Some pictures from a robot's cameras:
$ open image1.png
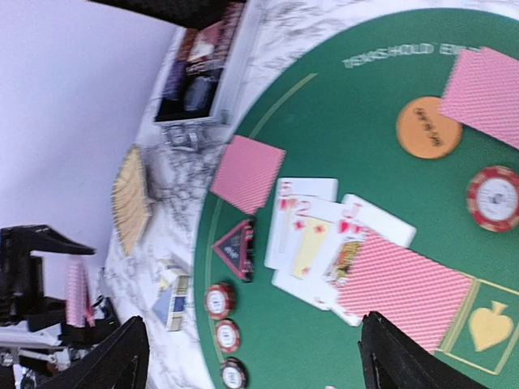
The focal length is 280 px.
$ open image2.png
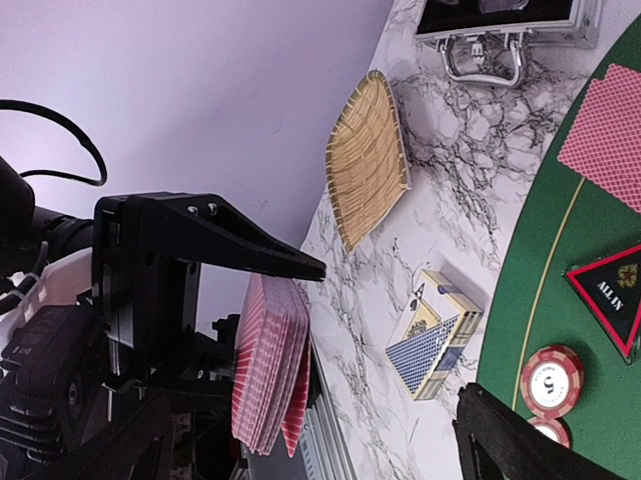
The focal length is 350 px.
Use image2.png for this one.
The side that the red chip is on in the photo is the right.
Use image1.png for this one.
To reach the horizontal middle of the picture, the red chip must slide left.
